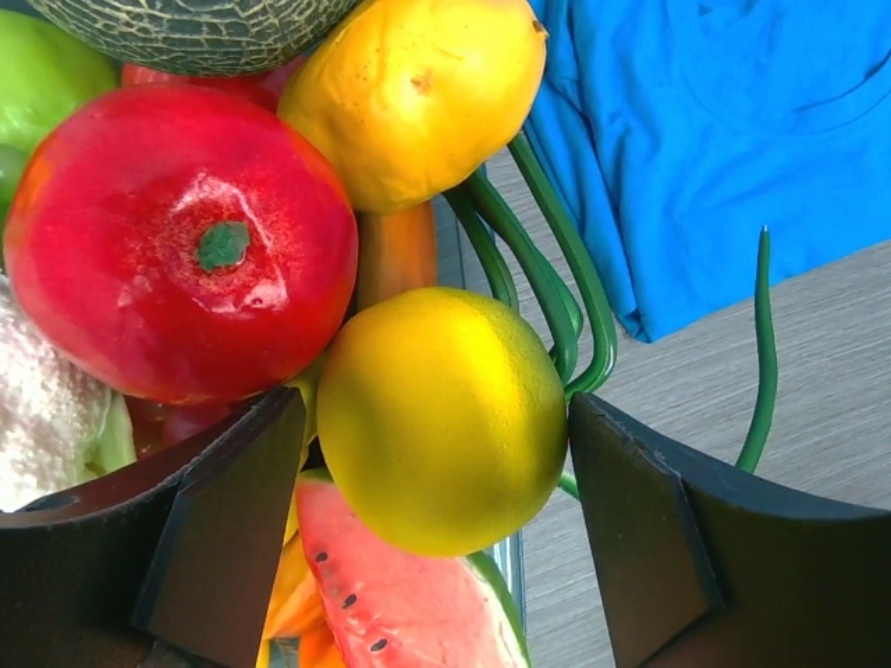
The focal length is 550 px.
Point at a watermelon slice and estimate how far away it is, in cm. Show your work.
Pixel: (400, 608)
Edges: (311, 568), (497, 568)
Apparent span = 497 - 311 = 186 px
Physical span ≈ 6.1 cm
Depth = focal length × physical span / apparent span = 550 × 6.1 / 186 = 18.0 cm
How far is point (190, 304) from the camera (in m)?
0.11
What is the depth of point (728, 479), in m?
0.09
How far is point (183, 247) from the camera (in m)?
0.11
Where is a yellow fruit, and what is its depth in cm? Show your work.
Pixel: (443, 409)
Edges: (385, 301), (498, 538)
Apparent span = √((498 - 385)² + (538 - 301)²) = 263 px
Physical span ≈ 6.5 cm
Depth = focal length × physical span / apparent span = 550 × 6.5 / 263 = 13.6 cm
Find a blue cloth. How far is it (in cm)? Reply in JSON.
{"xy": [691, 124], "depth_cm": 28.7}
